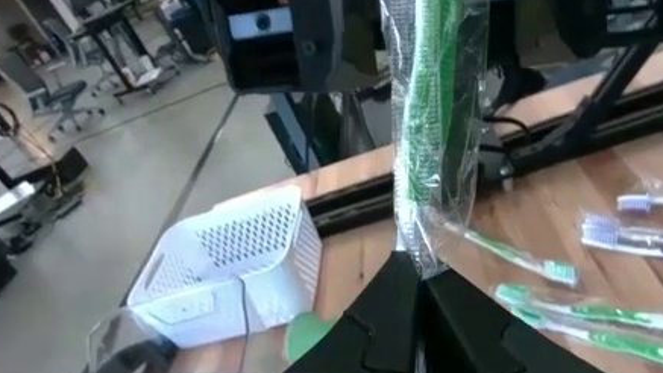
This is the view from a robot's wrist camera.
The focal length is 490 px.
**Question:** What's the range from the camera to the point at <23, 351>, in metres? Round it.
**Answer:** 2.48 metres

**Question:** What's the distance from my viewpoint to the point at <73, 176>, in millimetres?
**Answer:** 4312 millimetres

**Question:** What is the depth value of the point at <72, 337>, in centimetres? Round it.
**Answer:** 240 centimetres

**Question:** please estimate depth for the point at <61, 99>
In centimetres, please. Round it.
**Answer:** 545 centimetres

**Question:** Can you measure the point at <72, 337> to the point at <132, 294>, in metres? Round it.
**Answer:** 2.20 metres

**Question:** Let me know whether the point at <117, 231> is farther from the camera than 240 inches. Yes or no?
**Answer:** No

